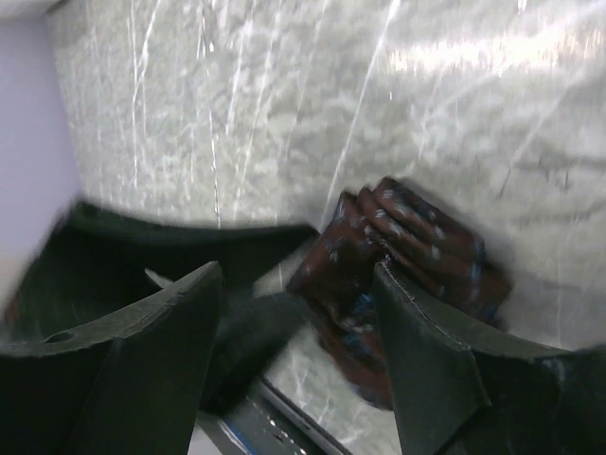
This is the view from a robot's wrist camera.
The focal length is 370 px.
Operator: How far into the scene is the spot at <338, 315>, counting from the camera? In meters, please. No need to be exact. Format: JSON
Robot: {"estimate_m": 0.16}
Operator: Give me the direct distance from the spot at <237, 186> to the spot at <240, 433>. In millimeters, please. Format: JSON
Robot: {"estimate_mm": 254}
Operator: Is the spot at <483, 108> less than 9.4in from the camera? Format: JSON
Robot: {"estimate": true}
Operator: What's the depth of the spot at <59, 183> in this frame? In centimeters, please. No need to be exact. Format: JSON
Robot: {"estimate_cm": 67}
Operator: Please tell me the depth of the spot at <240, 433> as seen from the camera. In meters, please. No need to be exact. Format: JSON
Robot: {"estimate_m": 0.37}
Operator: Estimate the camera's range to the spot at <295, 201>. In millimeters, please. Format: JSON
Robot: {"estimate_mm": 228}
